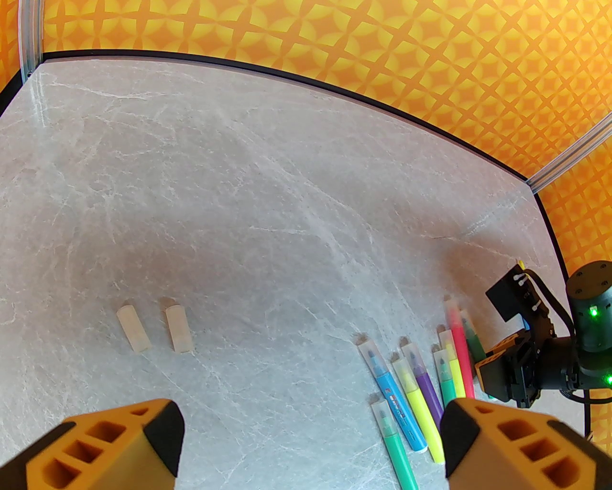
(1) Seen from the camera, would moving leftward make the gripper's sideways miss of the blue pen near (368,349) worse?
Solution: yes
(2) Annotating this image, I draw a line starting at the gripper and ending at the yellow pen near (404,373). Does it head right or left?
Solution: right
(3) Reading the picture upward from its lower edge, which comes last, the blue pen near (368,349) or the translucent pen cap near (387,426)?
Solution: the blue pen
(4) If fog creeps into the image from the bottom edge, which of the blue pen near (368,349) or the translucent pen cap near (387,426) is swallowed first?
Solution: the translucent pen cap
